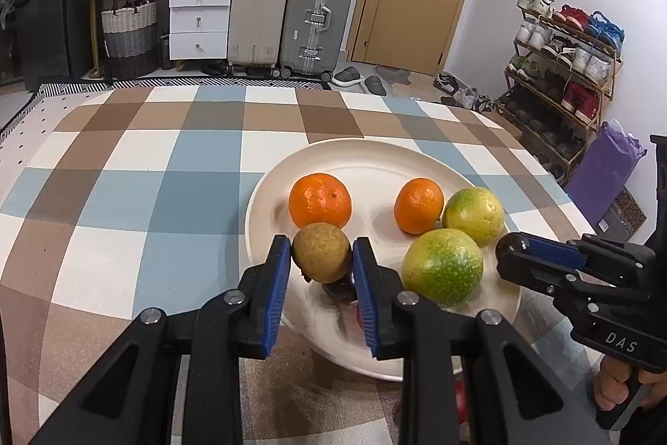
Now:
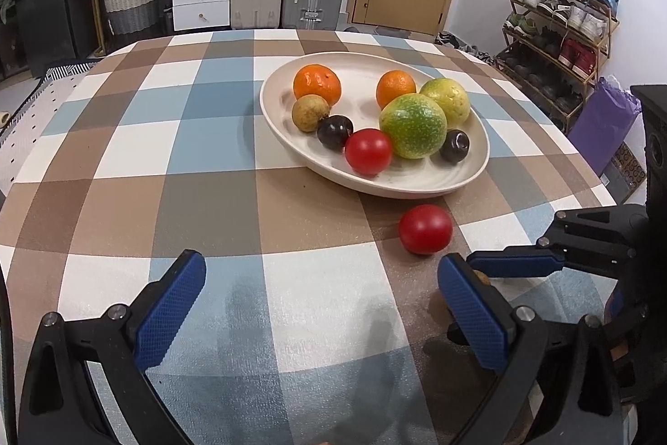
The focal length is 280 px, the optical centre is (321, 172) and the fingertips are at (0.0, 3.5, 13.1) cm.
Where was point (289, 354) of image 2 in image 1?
out of view
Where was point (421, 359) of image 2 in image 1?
out of view
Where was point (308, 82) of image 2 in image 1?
[309, 205]
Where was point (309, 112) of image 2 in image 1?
[313, 255]
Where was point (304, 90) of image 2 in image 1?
[304, 216]
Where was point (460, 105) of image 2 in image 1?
[498, 226]
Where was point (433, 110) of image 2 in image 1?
[470, 258]
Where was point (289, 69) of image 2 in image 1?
[287, 168]
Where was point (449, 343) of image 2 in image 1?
out of view
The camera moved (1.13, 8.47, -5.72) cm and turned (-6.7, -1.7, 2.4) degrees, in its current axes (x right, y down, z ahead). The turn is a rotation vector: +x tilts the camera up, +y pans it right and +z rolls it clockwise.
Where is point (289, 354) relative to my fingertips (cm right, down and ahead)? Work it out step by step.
Match in image 1: out of view, so can't triangulate
Depth by eye ≈ 12.9 cm
Right of the camera ≈ -1.7 cm
Down from the camera ≈ 9.9 cm
From the fingertips = (right, down, depth) - fingertips = (-1.7, 9.9, 12.9) - (0.0, 3.5, 13.1) = (-1.7, 6.4, -0.2) cm
If I closed now, would that point be between the fingertips? no
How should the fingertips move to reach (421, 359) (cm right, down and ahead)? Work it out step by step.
Match in image 1: out of view, so can't triangulate
Depth by eye ≈ 13.1 cm
Right of the camera ≈ 6.0 cm
Down from the camera ≈ 11.2 cm
From the fingertips = (right, down, depth) - fingertips = (6.0, 11.2, 13.1) - (0.0, 3.5, 13.1) = (6.0, 7.7, 0.0) cm
If I closed now, would that point be between the fingertips? no
